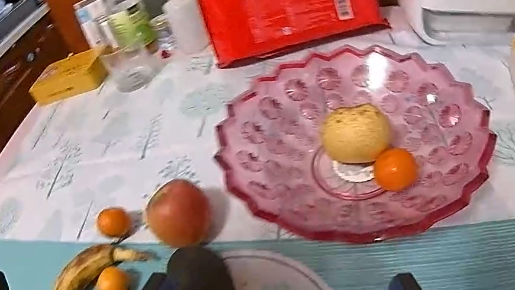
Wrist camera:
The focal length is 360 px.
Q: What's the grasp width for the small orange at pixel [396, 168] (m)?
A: 0.043
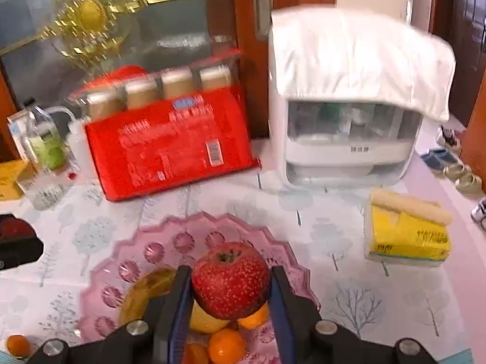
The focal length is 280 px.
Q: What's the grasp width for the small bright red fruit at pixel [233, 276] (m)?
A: 0.030
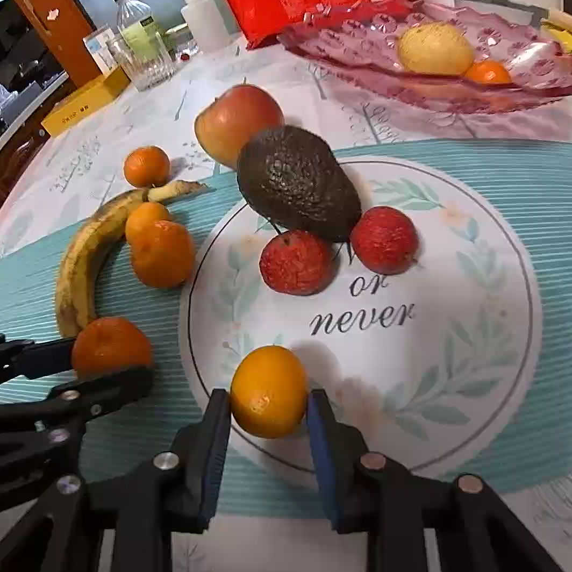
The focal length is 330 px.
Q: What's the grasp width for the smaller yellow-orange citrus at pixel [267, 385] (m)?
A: 0.028
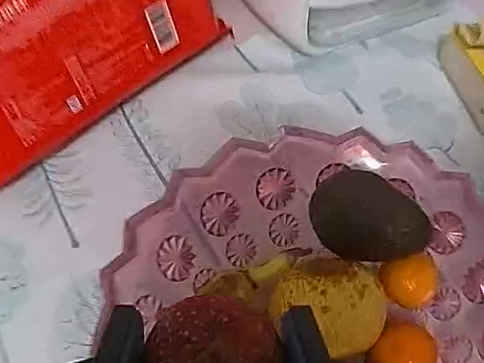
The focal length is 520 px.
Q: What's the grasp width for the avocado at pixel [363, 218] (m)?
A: 0.071
